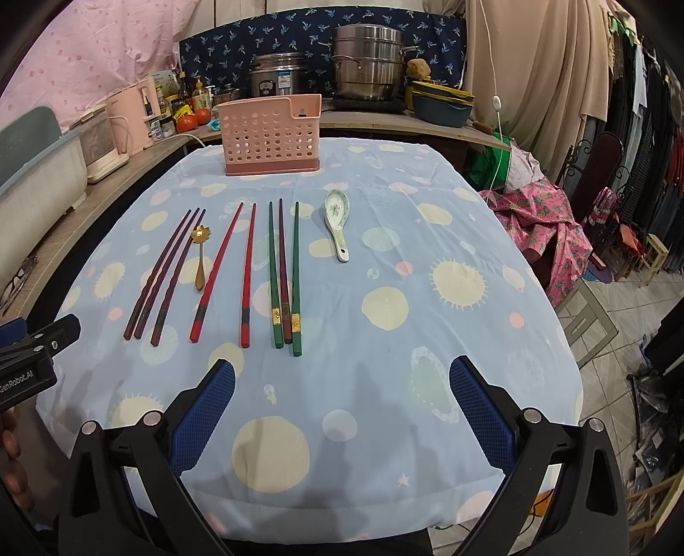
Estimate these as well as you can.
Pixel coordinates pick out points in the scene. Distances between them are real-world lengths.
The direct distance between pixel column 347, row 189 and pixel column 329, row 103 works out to 86 cm.
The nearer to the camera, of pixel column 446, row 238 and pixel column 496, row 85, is pixel column 446, row 238.
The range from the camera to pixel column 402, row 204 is 37 cm.
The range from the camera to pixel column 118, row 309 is 23 cm.
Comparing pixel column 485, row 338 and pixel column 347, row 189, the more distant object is pixel column 347, row 189.
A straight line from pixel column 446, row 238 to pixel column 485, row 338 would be 15 cm long.
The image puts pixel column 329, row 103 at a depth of 95 cm.
